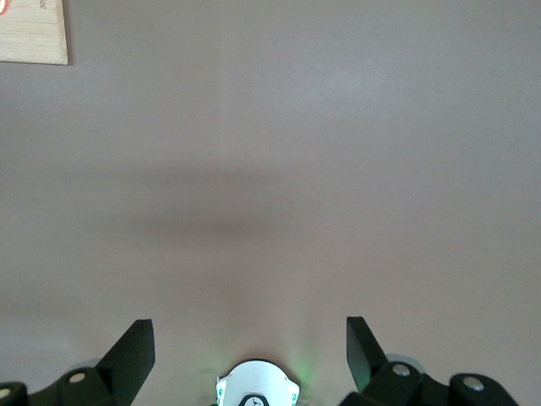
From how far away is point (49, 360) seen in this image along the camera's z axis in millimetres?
757

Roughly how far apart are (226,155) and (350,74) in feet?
0.876

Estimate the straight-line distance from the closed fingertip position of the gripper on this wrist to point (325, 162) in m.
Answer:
0.486

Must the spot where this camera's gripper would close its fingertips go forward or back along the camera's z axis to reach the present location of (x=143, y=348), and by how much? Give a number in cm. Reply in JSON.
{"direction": "back", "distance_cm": 2.5}

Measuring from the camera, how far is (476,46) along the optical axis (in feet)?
1.823

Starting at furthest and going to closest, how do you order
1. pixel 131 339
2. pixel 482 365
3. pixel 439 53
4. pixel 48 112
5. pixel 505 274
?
pixel 482 365 → pixel 505 274 → pixel 48 112 → pixel 439 53 → pixel 131 339

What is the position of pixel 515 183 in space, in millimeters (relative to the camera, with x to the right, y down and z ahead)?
(459, -40, 613)

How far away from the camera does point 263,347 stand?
729 millimetres

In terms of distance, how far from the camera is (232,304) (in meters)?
0.702

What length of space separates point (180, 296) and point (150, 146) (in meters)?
0.320

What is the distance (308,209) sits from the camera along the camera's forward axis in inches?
25.25

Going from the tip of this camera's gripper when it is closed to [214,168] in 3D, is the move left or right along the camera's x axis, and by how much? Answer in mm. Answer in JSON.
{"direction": "left", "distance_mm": 101}

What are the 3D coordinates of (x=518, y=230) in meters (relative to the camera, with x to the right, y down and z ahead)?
(0.483, 0.051, 0.636)

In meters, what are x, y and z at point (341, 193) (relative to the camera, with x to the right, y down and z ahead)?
(0.133, -0.021, 0.631)

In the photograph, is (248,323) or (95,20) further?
(248,323)

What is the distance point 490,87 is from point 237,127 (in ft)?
1.492

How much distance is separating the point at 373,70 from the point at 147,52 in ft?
1.312

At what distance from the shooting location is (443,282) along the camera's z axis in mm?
671

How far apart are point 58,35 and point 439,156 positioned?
720 millimetres

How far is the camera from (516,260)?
25.70 inches

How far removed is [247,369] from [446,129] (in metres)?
0.639

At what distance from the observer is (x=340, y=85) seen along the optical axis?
0.579 meters

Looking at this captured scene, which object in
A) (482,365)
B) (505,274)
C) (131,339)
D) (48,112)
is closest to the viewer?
(131,339)

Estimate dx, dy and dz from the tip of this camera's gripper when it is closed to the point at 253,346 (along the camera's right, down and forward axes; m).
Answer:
(-0.033, 0.258, 0.565)

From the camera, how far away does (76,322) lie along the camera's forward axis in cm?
72.8

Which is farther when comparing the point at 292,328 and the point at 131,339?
the point at 292,328

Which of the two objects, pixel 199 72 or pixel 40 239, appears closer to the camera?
pixel 199 72
